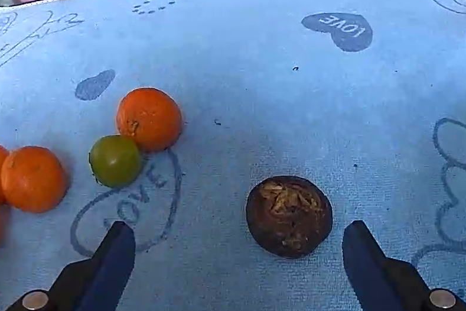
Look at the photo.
From the image, the width of the dark brown wrinkled fruit at (287,212) is estimated at four centimetres.
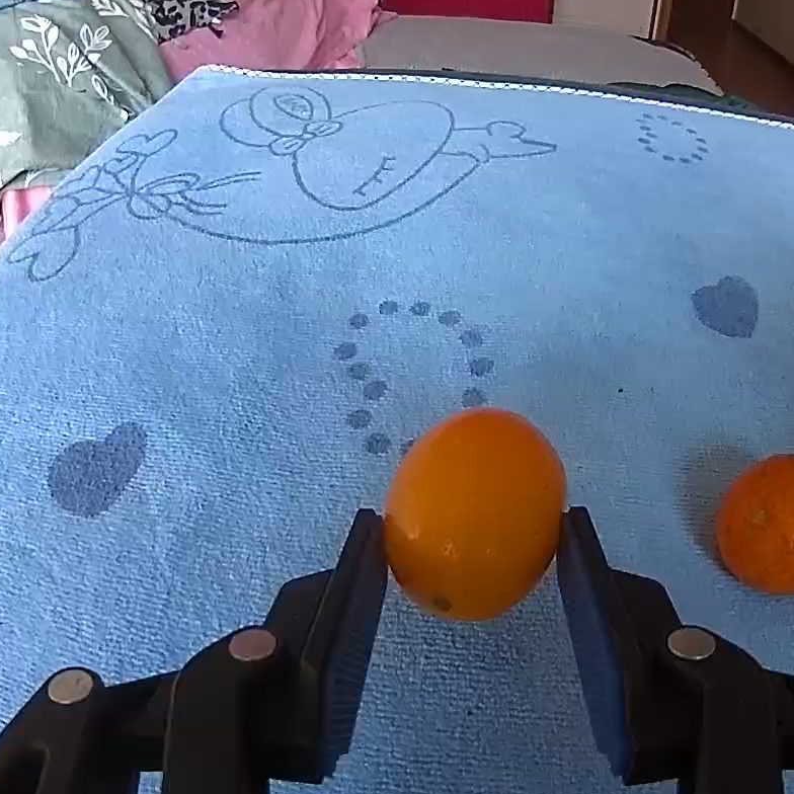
From the image, the width of the smooth round orange fruit at (475,495) is estimated at three centimetres.
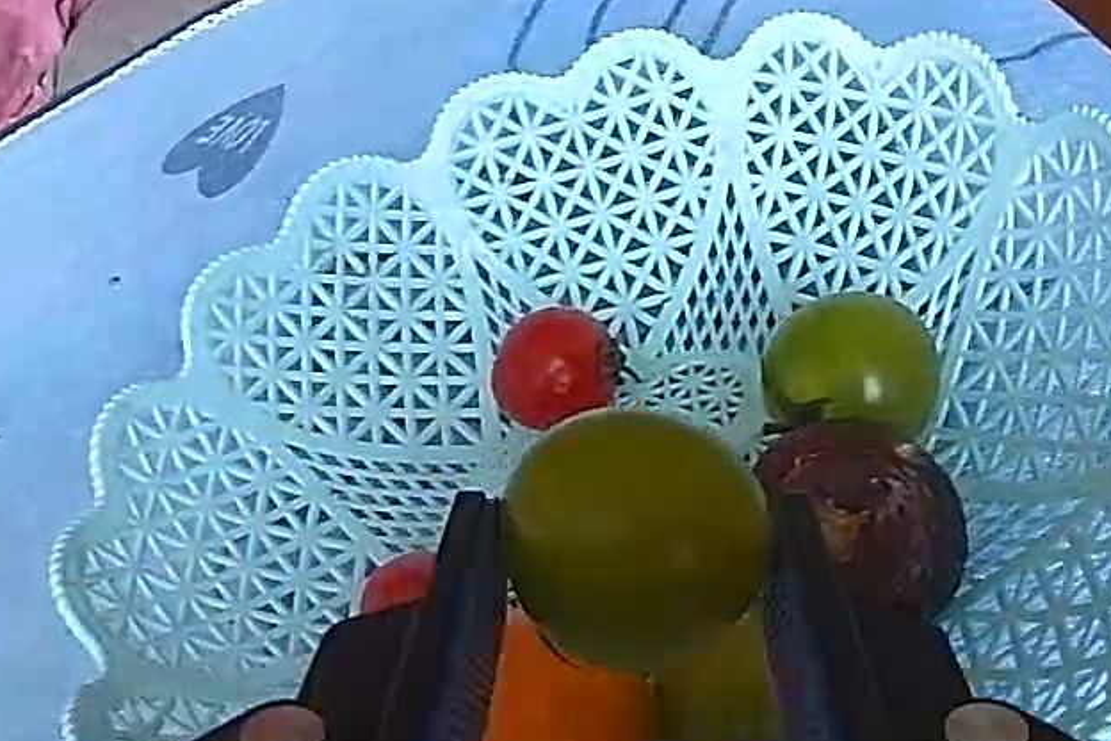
From the image, the width of the green fruit at (631,521) is estimated at three centimetres.
